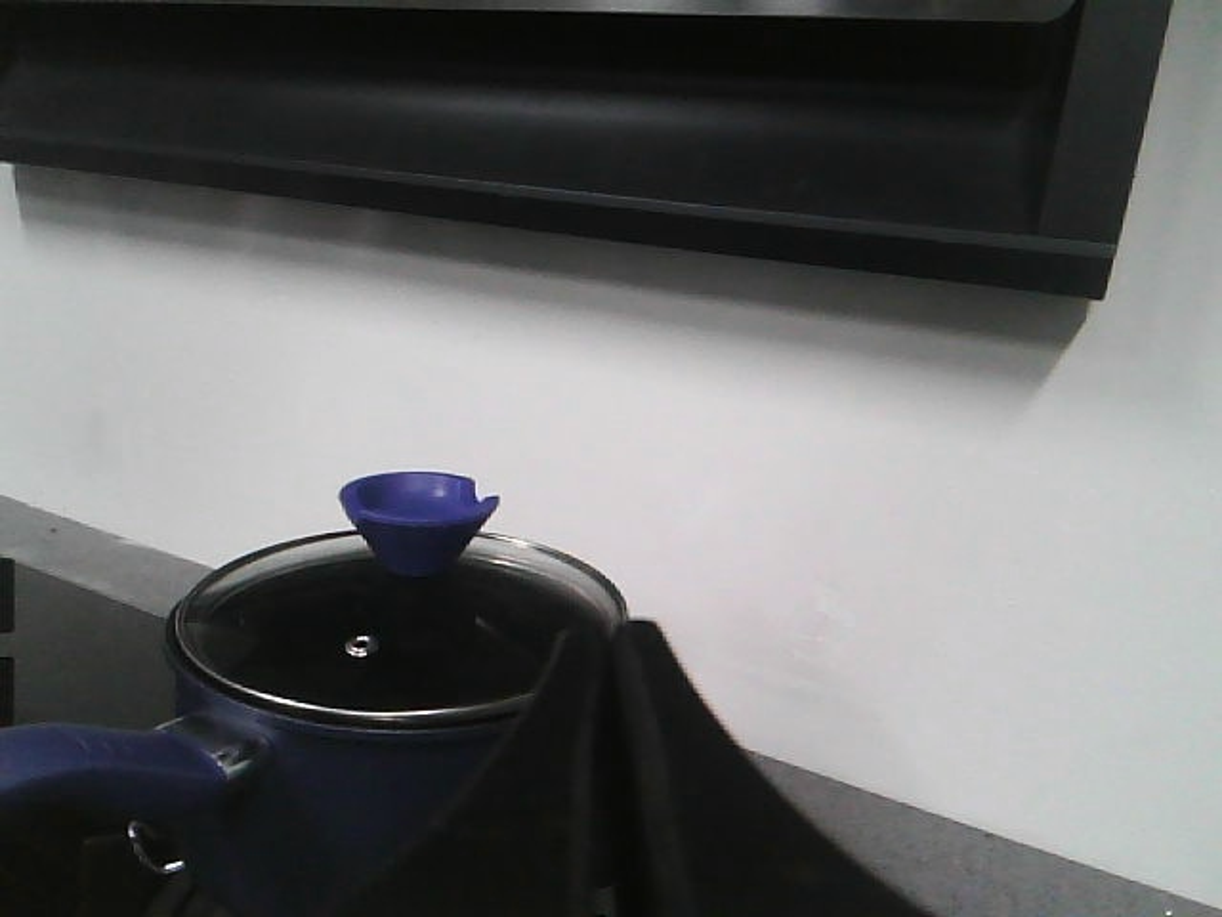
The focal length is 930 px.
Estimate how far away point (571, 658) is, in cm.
10.4
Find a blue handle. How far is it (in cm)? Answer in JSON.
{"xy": [96, 767], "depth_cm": 25.0}
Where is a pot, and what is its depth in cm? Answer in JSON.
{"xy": [327, 805], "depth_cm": 29.5}
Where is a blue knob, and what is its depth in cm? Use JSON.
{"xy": [417, 518], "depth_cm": 37.7}
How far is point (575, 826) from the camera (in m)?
0.068
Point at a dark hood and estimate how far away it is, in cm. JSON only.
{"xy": [575, 115], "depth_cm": 56.6}
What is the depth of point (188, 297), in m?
0.754
